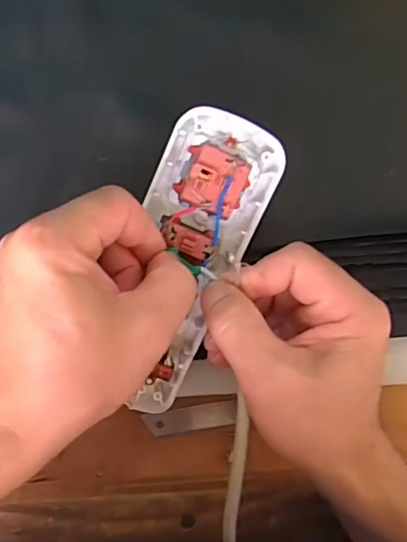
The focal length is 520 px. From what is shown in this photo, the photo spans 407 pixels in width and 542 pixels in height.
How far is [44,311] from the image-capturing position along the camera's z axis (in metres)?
0.189

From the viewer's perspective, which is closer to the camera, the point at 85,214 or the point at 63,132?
the point at 85,214

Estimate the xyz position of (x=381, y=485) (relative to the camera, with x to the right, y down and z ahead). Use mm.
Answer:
(81, 99, 238)

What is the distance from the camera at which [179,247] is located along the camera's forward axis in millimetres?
259

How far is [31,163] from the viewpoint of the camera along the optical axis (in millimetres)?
280

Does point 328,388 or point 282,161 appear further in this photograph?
point 282,161

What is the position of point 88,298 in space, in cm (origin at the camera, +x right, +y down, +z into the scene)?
(-4.5, 1.1, 19.6)

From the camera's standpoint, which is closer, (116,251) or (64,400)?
(64,400)

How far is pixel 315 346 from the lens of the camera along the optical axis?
9.32 inches

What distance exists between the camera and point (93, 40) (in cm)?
29.4

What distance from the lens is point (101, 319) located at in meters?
0.196

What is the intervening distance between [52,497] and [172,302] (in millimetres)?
166

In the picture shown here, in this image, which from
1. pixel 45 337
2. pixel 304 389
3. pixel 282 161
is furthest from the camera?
pixel 282 161

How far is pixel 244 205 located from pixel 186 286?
7.2 centimetres

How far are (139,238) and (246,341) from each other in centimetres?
6.7

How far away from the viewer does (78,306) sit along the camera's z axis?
19.3cm

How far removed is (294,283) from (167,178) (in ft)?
0.285

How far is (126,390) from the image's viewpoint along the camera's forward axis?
20.2cm

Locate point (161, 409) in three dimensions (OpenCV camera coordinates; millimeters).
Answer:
(-23, 77, 281)

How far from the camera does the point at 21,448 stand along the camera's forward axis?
187 millimetres

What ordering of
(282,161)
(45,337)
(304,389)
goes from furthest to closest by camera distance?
(282,161) → (304,389) → (45,337)

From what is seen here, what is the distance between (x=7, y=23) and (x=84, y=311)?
0.194 meters

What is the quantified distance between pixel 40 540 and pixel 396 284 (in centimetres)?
25.5
